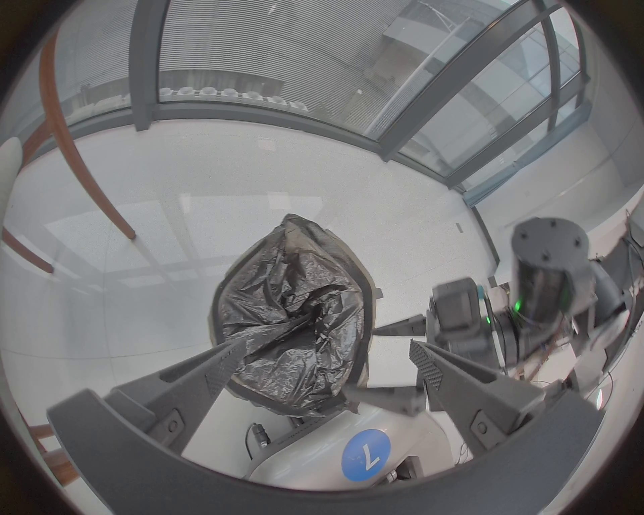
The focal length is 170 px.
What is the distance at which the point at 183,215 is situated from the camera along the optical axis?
0.421 metres

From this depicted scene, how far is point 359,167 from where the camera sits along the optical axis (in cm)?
95.4

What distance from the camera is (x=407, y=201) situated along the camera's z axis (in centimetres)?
107.0

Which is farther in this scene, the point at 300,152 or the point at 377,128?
the point at 377,128

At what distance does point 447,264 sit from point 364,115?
1.130 metres

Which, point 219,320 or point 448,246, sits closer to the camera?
point 219,320

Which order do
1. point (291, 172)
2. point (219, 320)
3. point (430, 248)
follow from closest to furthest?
1. point (219, 320)
2. point (291, 172)
3. point (430, 248)

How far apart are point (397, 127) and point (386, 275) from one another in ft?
3.456

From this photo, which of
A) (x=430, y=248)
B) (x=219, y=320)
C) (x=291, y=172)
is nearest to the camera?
(x=219, y=320)

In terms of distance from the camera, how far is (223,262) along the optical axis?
1.430 feet

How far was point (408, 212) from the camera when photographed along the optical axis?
3.329 ft

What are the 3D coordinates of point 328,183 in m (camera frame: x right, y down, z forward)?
(0.029, -0.340, 0.759)

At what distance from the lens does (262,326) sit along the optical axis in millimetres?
224

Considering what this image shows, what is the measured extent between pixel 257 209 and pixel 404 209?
87.5cm

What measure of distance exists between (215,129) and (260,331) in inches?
33.74

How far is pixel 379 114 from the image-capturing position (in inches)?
36.06

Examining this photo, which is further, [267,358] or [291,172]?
[291,172]

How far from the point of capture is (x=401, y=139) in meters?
0.989

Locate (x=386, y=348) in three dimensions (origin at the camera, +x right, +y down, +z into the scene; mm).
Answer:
(231, 325, 555)

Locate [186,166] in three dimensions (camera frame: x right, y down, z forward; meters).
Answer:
(-0.478, -0.321, 0.470)

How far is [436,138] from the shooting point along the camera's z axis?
1.196 meters

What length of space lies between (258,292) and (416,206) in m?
1.236

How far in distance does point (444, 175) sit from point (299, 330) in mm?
2453
